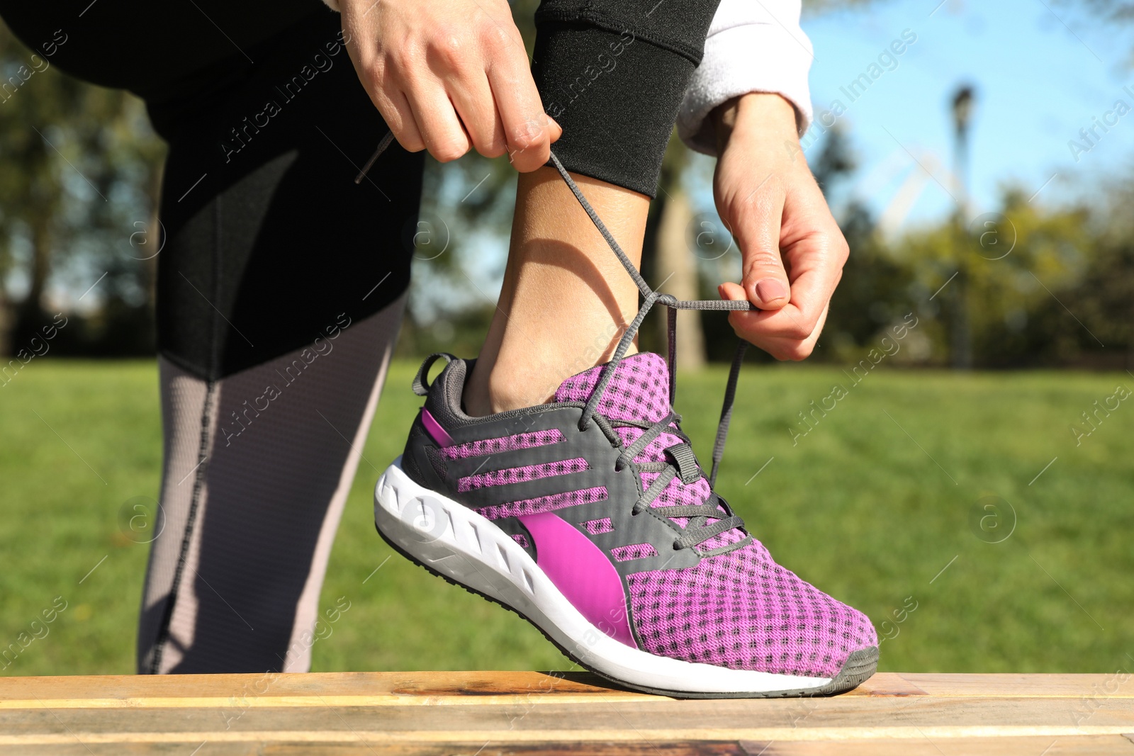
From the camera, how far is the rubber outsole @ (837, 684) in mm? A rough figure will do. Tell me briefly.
About 537 mm.

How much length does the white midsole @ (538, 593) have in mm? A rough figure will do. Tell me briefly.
Around 250 mm, longest side.

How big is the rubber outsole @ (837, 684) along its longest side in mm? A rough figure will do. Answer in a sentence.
My estimate is 238 mm.

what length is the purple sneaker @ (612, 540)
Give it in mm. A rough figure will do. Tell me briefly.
Approximately 260 mm.

